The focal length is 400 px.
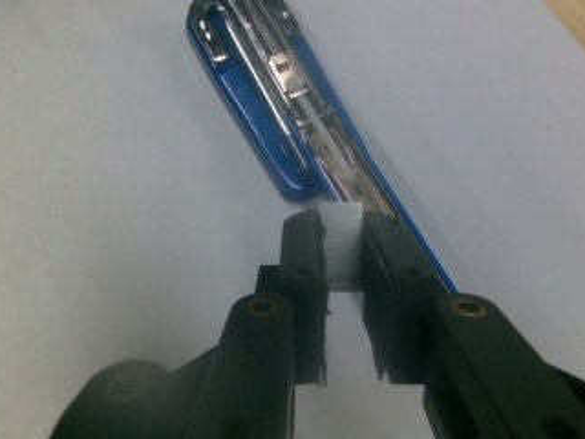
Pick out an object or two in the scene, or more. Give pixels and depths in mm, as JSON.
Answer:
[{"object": "staple strip", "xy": [339, 247], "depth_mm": 96}]

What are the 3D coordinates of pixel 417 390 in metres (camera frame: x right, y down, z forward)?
(0.056, 0.076, 0.175)

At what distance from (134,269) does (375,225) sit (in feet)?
0.454

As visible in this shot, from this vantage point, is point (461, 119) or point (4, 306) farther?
point (461, 119)

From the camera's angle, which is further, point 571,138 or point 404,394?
point 571,138

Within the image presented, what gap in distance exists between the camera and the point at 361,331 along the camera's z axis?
18.3 cm

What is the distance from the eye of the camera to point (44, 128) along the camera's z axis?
8.40 inches

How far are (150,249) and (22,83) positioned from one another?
124 millimetres

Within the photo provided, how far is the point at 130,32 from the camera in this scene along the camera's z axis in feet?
0.769

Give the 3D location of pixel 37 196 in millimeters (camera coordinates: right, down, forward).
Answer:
(-127, -11, 201)

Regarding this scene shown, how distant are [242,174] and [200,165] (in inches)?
0.89

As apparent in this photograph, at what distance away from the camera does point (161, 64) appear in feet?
0.746

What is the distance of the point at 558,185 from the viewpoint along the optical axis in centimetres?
20.8

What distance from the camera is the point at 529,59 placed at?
0.765 ft

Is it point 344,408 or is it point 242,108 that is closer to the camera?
point 344,408

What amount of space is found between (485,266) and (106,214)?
18.9cm

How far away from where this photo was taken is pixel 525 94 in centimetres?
22.6

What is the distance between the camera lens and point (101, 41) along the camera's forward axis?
0.232 m
